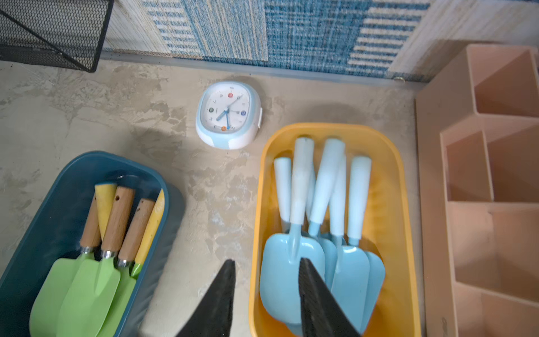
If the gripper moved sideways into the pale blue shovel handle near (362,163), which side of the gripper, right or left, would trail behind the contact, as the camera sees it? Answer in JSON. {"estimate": "left"}
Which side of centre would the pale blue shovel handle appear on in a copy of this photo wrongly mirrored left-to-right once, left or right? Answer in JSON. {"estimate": "left"}
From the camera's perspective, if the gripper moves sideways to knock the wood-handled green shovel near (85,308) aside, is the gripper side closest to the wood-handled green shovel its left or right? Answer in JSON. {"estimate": "left"}
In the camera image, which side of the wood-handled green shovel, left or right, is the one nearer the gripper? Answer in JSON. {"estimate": "right"}
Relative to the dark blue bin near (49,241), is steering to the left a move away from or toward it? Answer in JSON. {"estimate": "toward"}
